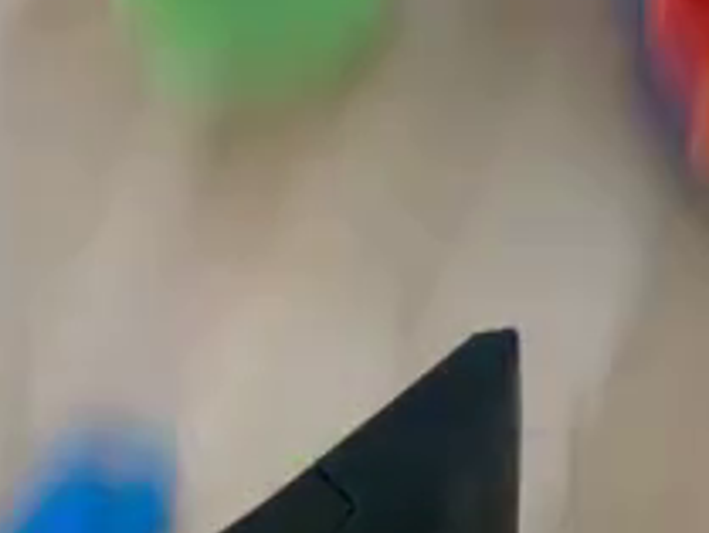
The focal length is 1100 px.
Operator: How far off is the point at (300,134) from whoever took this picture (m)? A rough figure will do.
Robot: 0.30
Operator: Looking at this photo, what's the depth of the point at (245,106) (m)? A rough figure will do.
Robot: 0.30
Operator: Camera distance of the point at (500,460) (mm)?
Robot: 87
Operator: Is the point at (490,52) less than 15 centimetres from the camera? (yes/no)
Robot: no
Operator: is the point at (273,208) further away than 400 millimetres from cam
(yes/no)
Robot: no
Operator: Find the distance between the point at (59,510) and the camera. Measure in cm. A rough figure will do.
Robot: 27
